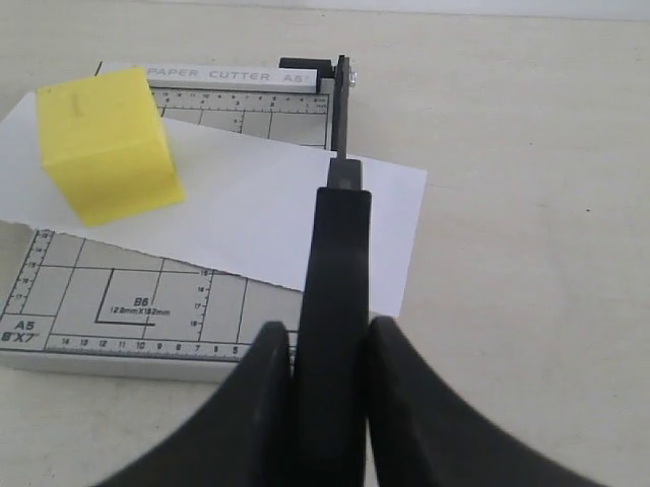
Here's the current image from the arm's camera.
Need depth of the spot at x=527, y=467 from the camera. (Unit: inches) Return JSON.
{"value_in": 2.4}
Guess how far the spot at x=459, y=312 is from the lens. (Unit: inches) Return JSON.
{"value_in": 12.2}
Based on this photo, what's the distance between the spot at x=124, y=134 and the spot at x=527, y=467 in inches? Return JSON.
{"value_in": 10.1}
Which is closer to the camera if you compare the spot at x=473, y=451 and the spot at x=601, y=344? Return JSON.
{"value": "spot at x=473, y=451"}
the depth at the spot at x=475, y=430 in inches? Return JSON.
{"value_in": 2.9}
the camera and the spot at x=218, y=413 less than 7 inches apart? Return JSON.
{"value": true}
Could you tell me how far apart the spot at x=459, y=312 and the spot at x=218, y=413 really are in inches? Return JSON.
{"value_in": 10.0}
